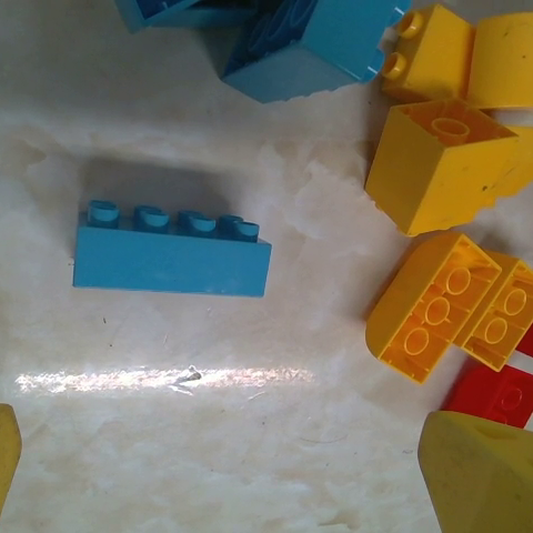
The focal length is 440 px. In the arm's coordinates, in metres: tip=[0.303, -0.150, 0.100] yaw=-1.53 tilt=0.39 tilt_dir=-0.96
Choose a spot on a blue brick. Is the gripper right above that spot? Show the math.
Blue brick: pixel (195, 254)
Going straight down, the gripper lands at: (148, 304)
Gap right in the picture: about 0.010 m
Gap up in the picture: about 0.027 m
Picture right, in the arm's axes = (cos(yaw), sin(yaw)) = (cos(-1.53), sin(-1.53)) = (0.041, -0.999)
Picture up, in the arm's axes = (-sin(yaw), cos(yaw)) = (0.999, 0.041)
Move = gap right * picture right + gap up * picture up = 0.010 * (0.041, -0.999) + 0.027 * (0.999, 0.041) = (0.027, -0.009) m
Goal = tip + move = (0.303, -0.150) + (0.027, -0.009) = (0.330, -0.159) m
Distance to move = sqrt(0.027^2 + (-0.009)^2) = 0.028 m
Lined up (within 0.02 m)? 0.028 >= 0.02, so no
